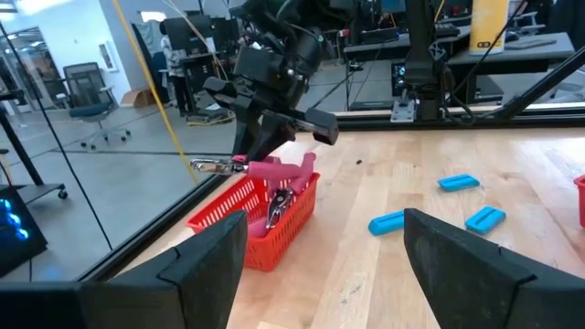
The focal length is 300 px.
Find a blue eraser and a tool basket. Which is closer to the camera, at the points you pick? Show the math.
Blue eraser: at (484, 220), depth ≈ 33.6 cm
Tool basket: at (244, 196), depth ≈ 41.7 cm
Comparison: 33.6 < 41.7
Closer to the camera: blue eraser
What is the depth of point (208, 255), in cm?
7.3
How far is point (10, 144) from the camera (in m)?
2.913
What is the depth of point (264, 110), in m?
0.350
